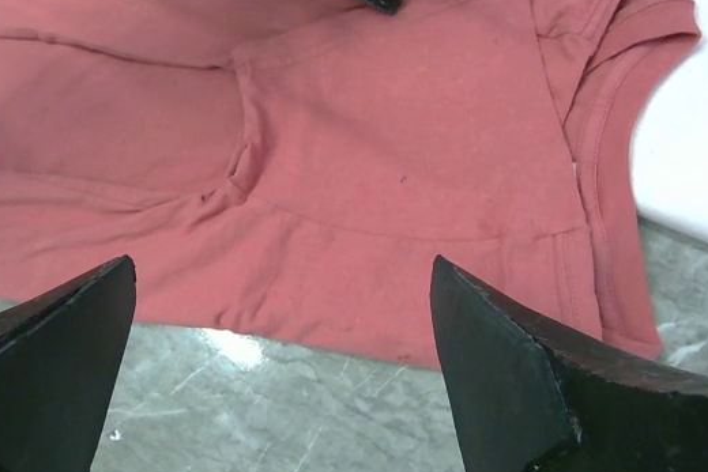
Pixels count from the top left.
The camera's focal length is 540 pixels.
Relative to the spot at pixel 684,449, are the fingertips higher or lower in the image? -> higher
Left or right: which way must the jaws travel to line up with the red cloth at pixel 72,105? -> left
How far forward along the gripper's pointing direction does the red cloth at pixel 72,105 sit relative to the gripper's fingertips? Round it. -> 0.24 metres
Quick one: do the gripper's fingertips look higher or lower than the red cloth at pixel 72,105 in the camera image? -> lower
